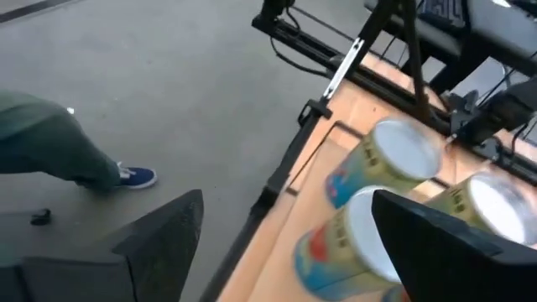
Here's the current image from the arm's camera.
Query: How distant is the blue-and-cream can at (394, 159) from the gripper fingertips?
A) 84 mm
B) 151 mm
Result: B
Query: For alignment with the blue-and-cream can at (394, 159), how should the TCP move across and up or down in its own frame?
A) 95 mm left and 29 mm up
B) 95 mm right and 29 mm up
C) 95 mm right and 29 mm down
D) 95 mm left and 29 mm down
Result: C
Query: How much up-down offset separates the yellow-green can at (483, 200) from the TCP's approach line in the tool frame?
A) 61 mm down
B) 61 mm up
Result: A
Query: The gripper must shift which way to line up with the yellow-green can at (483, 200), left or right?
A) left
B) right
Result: B
